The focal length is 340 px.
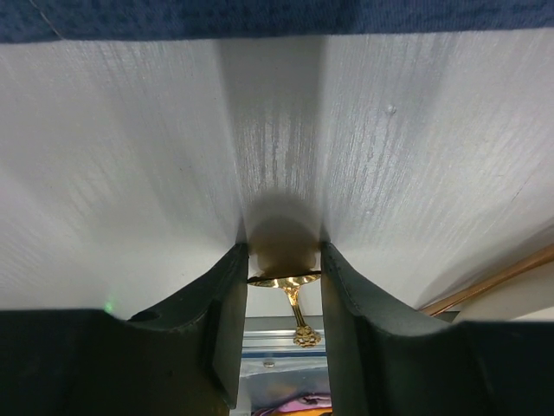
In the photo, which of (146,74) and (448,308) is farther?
(448,308)

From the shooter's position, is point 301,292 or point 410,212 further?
point 301,292

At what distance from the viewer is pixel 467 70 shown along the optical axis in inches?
3.11

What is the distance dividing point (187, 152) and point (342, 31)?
0.054 m

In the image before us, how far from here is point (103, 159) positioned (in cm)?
10.1

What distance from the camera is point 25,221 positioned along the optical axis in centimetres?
12.7

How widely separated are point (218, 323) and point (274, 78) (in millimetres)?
60

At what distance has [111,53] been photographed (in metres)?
0.073

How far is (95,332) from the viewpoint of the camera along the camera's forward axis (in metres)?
0.037

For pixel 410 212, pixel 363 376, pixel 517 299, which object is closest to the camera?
pixel 363 376

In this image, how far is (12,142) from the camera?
0.094 m

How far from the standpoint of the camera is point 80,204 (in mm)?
119

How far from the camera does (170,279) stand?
173 millimetres

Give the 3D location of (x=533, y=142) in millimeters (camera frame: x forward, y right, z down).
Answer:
(99, 75, -20)

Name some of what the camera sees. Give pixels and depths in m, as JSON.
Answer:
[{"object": "gold spoon", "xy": [286, 280], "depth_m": 0.164}]

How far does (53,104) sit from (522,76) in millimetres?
116

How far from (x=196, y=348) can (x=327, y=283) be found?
6.2 centimetres

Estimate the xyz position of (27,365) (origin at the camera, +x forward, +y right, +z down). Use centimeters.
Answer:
(3.1, -2.4, 1.5)
